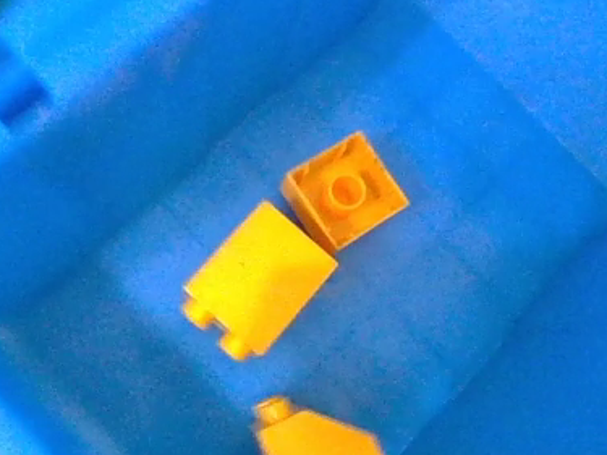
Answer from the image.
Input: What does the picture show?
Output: It shows a few yellow-orange toy building blocks inside a blue plastic container.
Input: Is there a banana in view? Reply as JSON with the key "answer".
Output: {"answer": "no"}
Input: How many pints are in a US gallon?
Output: There are 8 pints in a US gallon.
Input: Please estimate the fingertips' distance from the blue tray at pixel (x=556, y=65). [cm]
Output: about 18.6 centimeters
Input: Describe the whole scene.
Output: Three yellow-orange toy building blocks lie in a blue plastic container. One shows its hollow underside with a round tube in the middle, one lies on its side with its studs showing, and a third is partly cut off at the bottom edge. The image is somewhat grainy and blurry.
